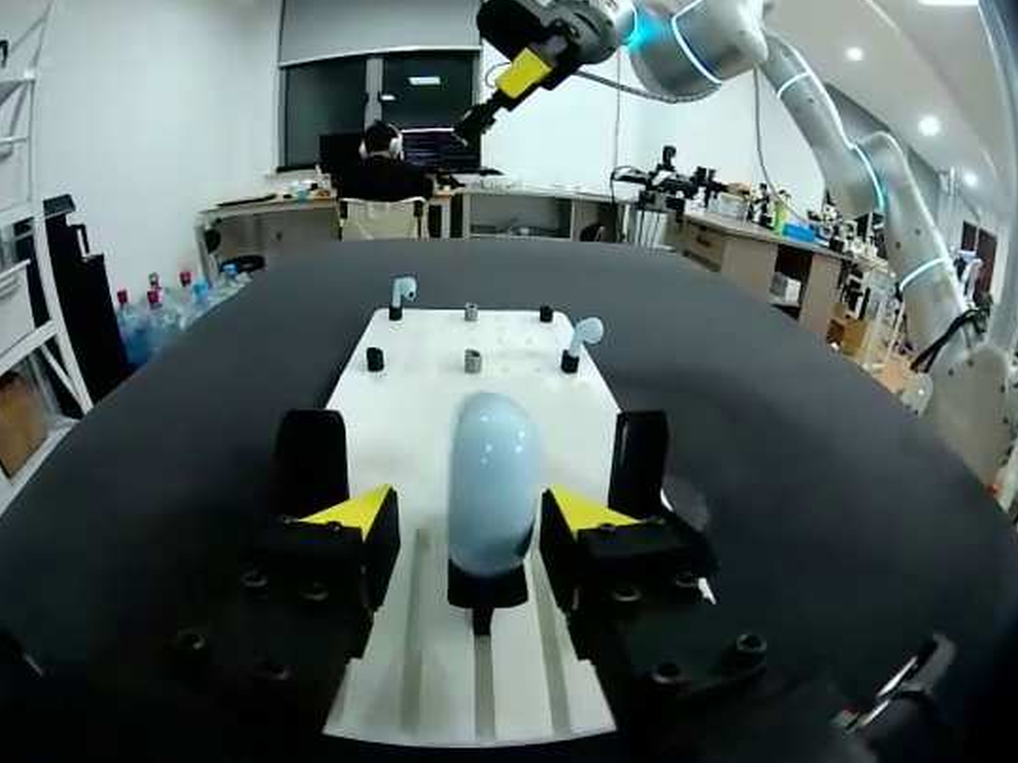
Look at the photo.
From this photo, how wide is the pale blue earbud case at (488, 480) (centimetres)?
Around 2.3 cm
Need depth of the pale blue earbud case at (488, 480) from the camera. Use centimetres.
Around 9.0 cm
